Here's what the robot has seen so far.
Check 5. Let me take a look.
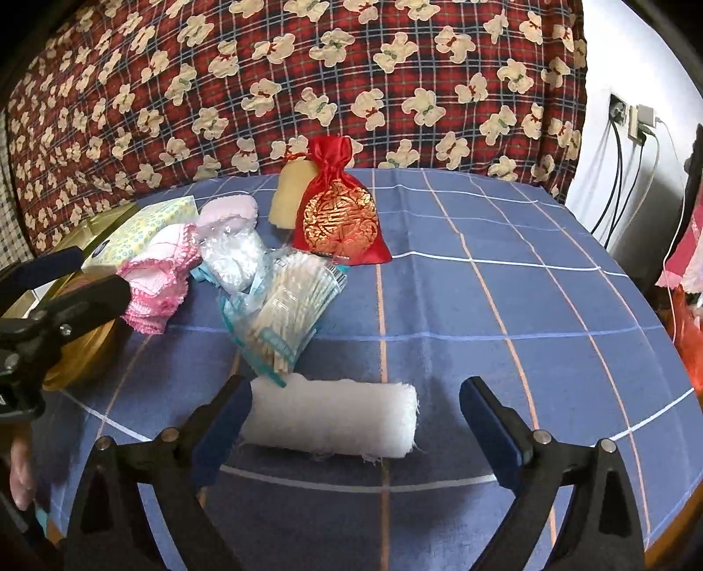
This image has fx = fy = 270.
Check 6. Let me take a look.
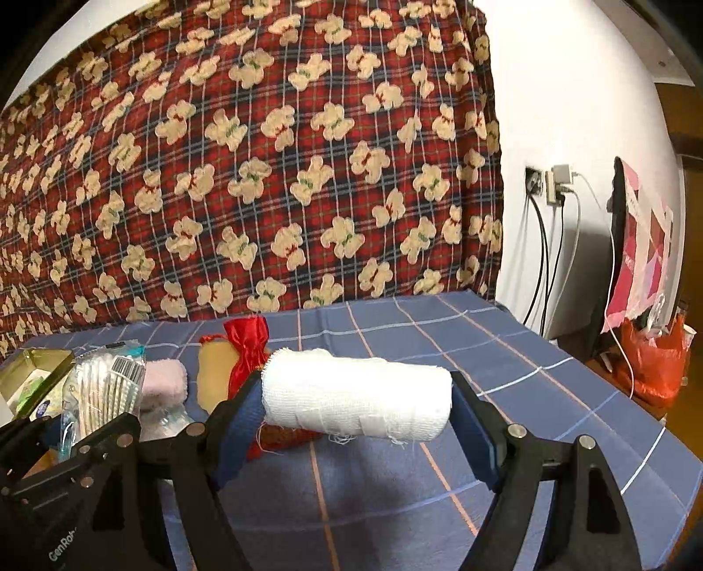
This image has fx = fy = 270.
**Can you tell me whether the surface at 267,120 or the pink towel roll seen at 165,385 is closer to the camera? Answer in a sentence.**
It looks like the pink towel roll seen at 165,385 is nearer.

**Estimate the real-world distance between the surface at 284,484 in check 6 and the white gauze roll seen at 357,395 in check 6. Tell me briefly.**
Approximately 12.8 centimeters.

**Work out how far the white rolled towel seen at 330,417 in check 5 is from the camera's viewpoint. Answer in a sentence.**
The white rolled towel seen at 330,417 in check 5 sits about 10.4 centimeters away.

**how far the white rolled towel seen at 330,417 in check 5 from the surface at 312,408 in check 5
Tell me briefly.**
Roughly 0.9 centimeters in a straight line.

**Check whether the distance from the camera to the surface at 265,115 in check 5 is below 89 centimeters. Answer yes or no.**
Yes

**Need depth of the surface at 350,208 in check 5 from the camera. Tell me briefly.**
19.9 centimeters, roughly.

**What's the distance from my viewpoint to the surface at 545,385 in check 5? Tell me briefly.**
Around 13.5 centimeters.

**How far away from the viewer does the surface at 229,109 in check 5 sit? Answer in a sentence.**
It's roughly 34.8 centimeters from the lens.

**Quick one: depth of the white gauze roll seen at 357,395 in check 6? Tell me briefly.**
9.8 centimeters or so.

